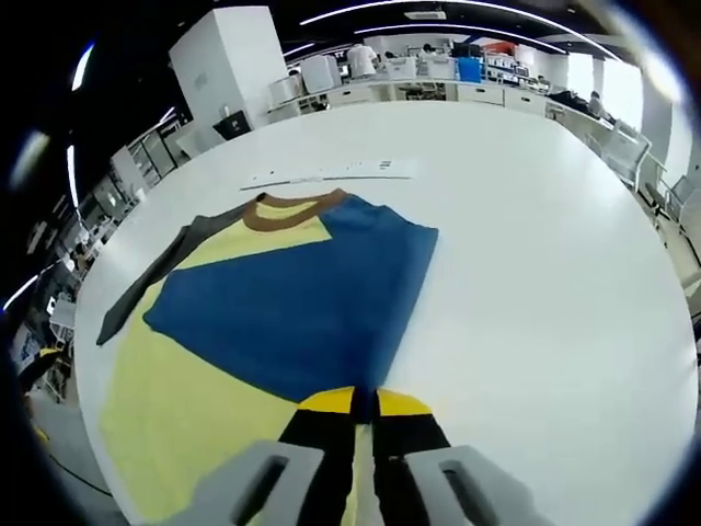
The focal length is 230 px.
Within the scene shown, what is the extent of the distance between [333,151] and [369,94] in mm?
1802

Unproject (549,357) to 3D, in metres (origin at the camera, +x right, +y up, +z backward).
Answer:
(0.119, -0.049, -0.104)

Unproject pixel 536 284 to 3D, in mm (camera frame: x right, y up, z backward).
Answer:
(131, -3, -136)

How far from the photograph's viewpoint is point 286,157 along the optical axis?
393 millimetres

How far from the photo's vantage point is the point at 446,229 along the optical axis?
0.611ft

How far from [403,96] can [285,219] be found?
4.12m

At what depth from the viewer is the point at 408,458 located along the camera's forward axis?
0.05 metres

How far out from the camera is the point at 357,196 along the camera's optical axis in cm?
23.2

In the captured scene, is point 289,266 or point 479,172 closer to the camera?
point 289,266

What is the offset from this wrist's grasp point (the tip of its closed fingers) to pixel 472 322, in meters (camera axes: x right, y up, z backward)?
(0.059, 0.029, -0.004)

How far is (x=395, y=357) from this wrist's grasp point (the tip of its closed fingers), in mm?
14

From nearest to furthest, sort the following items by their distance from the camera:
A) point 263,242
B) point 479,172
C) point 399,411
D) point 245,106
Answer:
point 399,411
point 263,242
point 479,172
point 245,106

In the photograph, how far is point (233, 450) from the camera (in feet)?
0.33

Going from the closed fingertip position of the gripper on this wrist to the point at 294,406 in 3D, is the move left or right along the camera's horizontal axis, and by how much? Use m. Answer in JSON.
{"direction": "left", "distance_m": 0.051}

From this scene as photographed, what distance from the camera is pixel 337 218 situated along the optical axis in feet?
0.70

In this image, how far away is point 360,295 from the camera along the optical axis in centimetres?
15.2

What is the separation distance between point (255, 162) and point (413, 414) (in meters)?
0.54

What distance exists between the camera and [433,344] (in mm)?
130

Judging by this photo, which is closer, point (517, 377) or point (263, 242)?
point (517, 377)

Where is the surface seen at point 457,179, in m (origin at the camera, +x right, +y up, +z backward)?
(0.113, 0.119, -0.235)

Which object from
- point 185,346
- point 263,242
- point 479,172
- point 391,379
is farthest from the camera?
point 479,172

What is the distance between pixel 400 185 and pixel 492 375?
0.696 feet

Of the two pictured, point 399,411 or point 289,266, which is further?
point 289,266

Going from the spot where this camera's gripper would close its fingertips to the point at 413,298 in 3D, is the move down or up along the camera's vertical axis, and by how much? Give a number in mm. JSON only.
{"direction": "up", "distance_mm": 44}

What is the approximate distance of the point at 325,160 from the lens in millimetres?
333

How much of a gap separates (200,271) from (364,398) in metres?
0.22

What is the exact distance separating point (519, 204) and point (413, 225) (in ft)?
0.42
